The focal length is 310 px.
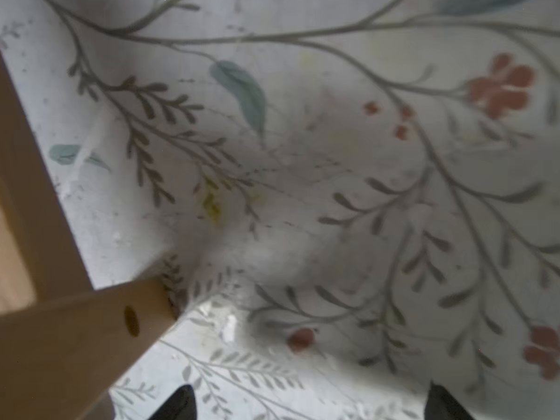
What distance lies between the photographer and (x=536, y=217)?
3.25 inches

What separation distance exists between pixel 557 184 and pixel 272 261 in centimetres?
8.7

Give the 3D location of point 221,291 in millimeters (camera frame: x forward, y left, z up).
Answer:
(114, 20, -27)

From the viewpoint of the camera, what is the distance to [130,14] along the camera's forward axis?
0.10m

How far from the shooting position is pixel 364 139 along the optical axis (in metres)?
0.09

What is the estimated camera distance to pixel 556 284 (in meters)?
0.08

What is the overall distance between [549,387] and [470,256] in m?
0.05

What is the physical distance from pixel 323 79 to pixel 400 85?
0.02 metres

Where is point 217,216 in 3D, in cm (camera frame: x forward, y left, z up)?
(10.9, 2.0, -0.2)

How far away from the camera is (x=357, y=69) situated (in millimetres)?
89

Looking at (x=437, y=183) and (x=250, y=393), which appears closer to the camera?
(x=437, y=183)

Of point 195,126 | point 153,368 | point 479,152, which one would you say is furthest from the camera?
point 153,368

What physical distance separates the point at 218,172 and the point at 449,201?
0.238ft

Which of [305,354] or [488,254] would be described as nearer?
[488,254]

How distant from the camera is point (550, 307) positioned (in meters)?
0.09

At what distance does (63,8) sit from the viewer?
111 mm

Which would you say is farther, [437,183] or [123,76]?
[123,76]

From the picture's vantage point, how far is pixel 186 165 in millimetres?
109

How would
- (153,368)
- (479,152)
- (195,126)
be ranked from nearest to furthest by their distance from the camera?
(479,152)
(195,126)
(153,368)

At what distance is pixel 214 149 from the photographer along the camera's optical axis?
10.5 centimetres

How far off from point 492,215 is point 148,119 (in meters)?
0.11

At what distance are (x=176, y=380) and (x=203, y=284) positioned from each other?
0.04 meters

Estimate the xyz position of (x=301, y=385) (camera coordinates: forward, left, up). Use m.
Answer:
(0.112, -0.008, -0.060)
